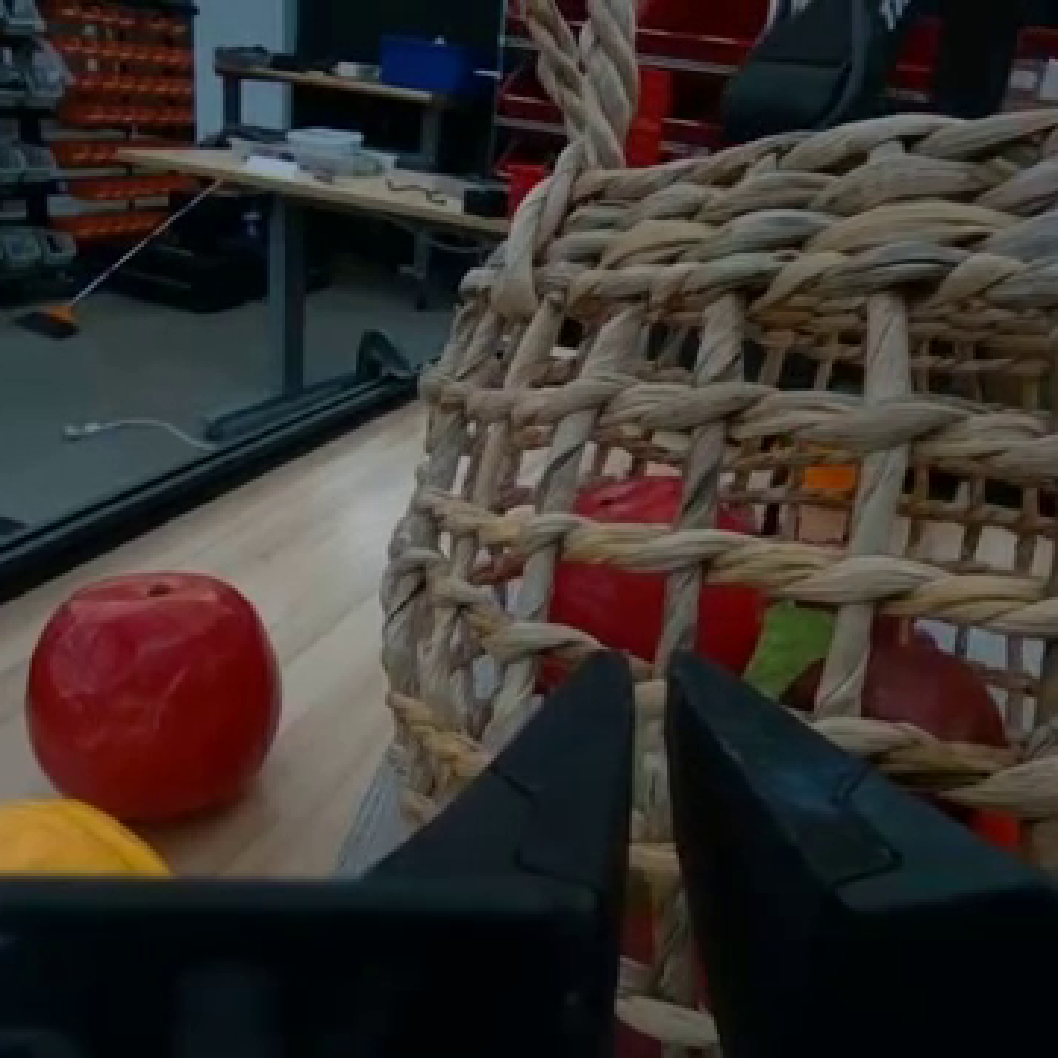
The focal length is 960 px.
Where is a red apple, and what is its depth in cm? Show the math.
Location: (151, 692)
Edge pixels: (154, 574), (154, 818)
Apparent size = 818 − 574 = 244 px
Actual size ≈ 8.1 cm
Distance = focal length × actual size / apparent size = 960 × 8.1 / 244 = 31.9 cm
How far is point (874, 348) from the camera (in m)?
0.130
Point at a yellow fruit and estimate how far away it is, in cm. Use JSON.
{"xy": [27, 836], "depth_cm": 21.0}
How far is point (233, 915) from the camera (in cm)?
3.5
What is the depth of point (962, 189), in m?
0.134
